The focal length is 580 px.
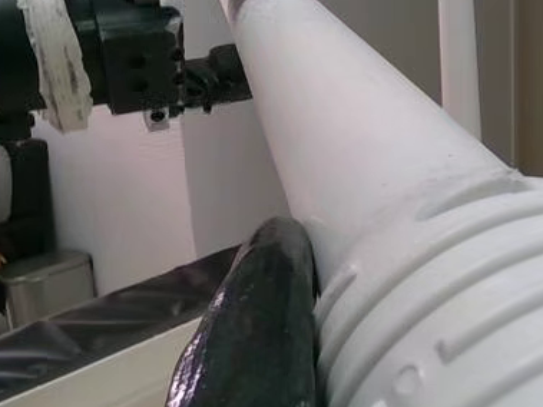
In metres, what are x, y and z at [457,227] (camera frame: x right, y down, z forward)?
(0.021, 0.003, 0.065)

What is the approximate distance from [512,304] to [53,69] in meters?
0.159

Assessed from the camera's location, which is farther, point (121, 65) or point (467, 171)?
point (121, 65)

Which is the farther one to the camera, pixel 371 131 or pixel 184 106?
pixel 184 106

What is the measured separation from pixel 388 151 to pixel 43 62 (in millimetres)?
136

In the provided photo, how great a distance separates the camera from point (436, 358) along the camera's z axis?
0.212 ft

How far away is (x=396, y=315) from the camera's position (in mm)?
66

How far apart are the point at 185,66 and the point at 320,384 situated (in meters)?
0.146

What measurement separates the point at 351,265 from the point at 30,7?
15.0 centimetres

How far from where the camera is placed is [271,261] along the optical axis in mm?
74

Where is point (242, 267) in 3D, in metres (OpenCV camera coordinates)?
(-0.004, 0.008, 0.075)

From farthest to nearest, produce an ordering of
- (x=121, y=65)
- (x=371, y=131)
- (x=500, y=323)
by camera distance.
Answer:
(x=121, y=65) → (x=371, y=131) → (x=500, y=323)

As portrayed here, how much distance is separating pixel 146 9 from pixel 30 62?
41 mm

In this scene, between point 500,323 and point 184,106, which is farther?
point 184,106

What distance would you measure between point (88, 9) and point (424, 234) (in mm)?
148

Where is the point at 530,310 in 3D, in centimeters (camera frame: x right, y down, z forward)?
(2.9, 1.2, 6.4)

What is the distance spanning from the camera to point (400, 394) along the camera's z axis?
0.214 feet

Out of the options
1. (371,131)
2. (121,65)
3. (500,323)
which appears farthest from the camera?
(121,65)

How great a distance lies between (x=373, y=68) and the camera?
0.113 m

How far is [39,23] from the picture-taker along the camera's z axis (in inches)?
6.90

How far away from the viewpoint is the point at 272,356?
6.4 cm

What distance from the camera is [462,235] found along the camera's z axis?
0.065m

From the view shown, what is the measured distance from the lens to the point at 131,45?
180mm
